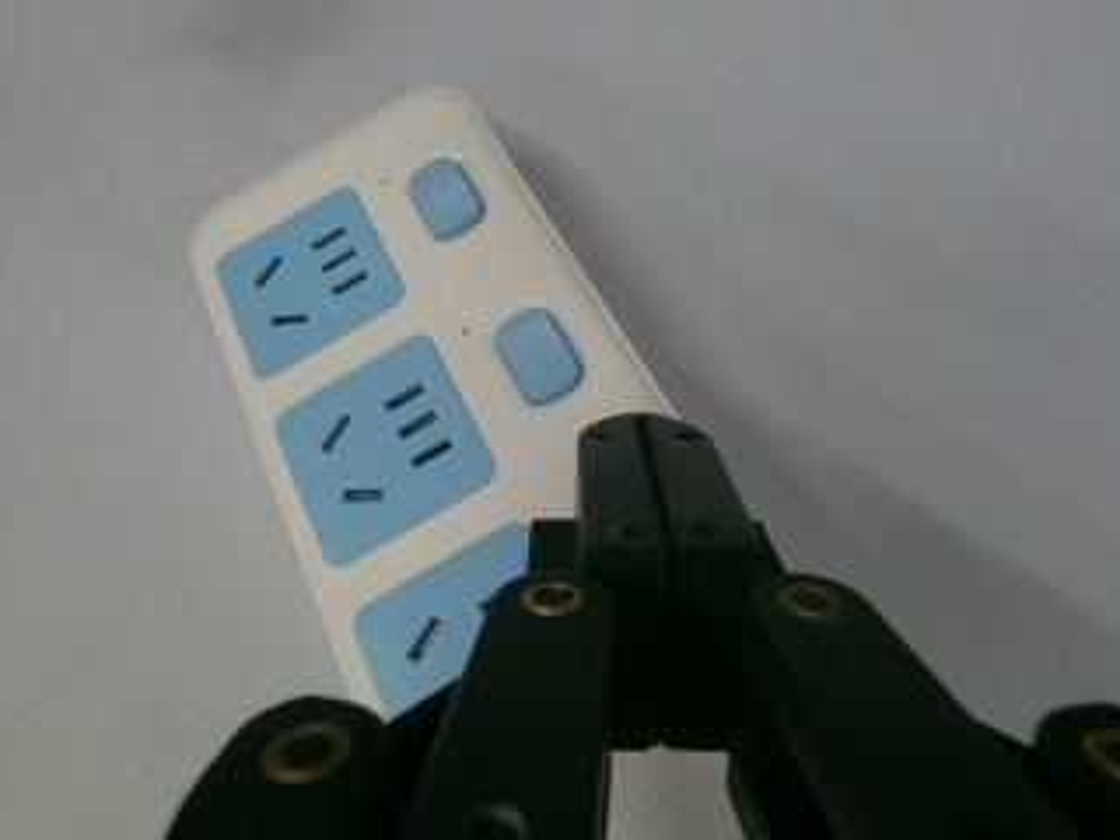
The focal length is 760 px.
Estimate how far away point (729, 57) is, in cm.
18.7
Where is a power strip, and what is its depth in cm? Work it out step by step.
Position in the image: (421, 341)
Edges: (274, 479), (593, 291)
Span in the image = sqrt((593 - 274)**2 + (479 - 291)**2) = 370 px
Actual span ~ 6.8 cm
Depth = focal length * actual span / span in the image = 760 * 6.8 / 370 = 14.0 cm
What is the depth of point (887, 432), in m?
0.149
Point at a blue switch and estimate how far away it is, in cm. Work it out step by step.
Position in the image: (442, 194)
Edges: (420, 213), (469, 185)
Span in the image = sqrt((469 - 420)**2 + (213 - 185)**2) = 56 px
Actual span ~ 1.1 cm
Depth = focal length * actual span / span in the image = 760 * 1.1 / 56 = 14.9 cm
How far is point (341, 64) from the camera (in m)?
0.213
